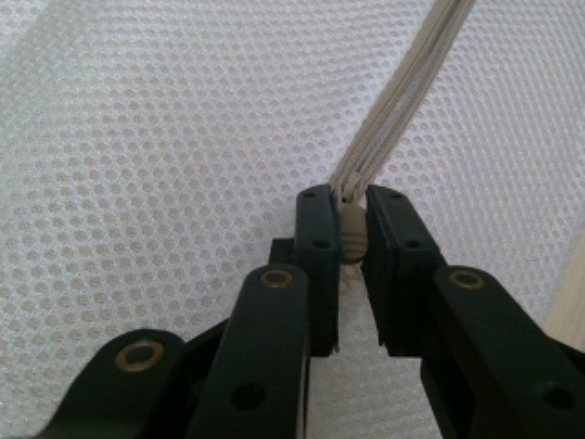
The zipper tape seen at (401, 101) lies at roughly 14.0 cm from the camera.
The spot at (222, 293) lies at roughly 12.4 cm from the camera.
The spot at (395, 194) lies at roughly 9.9 cm from the camera.
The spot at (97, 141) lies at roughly 13.0 cm from the camera.
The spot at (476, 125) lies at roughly 14.1 cm from the camera.
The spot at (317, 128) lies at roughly 13.6 cm from the camera.
